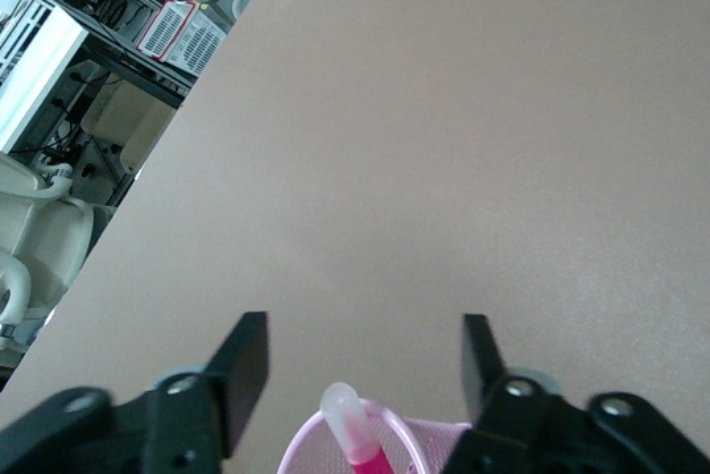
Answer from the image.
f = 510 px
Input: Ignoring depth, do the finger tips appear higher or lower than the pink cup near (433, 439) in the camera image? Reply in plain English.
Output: The finger tips are higher in the camera image.
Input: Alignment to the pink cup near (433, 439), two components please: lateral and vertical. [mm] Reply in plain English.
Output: To center the pink cup near (433, 439) on the tool axis, the gripper moves 26 mm right and 59 mm down.
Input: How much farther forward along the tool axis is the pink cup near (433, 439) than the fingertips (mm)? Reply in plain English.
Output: The along-axis distance from the fingertips to the pink cup near (433, 439) works out to 46 mm.
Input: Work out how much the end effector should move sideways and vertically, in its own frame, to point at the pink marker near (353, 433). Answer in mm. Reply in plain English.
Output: The alignment correction needed for the pink marker near (353, 433) in the gripper frame is 5 mm left and 38 mm down.
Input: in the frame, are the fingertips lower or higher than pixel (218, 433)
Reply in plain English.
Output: In the frame, the fingertips appear higher than pixel (218, 433).
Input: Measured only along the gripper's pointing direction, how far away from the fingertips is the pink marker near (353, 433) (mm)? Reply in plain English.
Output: To be level with the pink marker near (353, 433), the gripper must still advance 18 mm.
